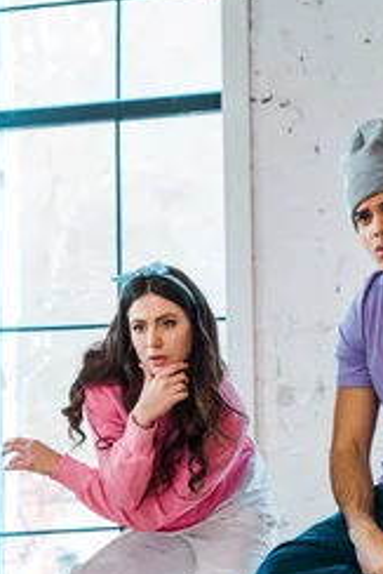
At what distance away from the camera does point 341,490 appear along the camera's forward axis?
3.42 m

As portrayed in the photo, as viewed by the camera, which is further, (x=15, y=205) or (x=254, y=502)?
(x=15, y=205)

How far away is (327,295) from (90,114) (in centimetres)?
108

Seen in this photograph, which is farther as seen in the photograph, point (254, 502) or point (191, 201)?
point (191, 201)

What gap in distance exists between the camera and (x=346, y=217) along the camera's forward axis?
490cm

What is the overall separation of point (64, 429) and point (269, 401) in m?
0.84

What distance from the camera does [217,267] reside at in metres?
5.32

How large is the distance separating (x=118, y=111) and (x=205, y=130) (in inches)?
11.6

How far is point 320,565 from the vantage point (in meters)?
3.30

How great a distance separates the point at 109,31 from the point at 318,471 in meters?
1.61

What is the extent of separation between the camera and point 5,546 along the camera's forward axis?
5.46 m

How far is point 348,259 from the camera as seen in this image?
4912 millimetres

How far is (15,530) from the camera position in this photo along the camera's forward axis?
5457 millimetres

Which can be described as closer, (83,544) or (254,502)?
(254,502)

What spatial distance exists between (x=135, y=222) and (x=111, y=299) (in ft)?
0.85

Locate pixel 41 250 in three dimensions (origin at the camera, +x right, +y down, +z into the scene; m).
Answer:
(-0.48, -0.12, 5.54)

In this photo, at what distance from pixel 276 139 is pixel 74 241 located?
0.84 metres

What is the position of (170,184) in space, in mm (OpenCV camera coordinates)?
(-66, -317, 5389)

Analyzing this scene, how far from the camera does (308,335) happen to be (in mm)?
4907

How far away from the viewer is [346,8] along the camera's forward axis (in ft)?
16.4

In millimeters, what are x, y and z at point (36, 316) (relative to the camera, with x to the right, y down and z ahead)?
(-496, 94, 5518)
